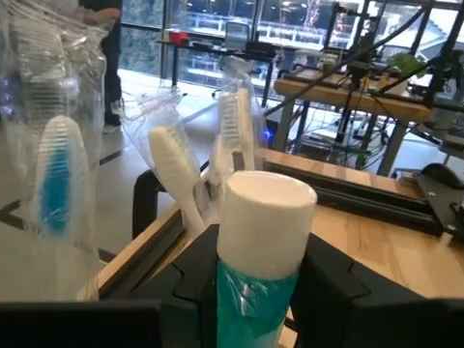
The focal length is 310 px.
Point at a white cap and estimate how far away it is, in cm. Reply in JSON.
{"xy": [269, 199], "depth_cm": 7.1}
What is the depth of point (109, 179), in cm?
223.9
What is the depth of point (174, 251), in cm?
32.5
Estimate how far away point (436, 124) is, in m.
2.439
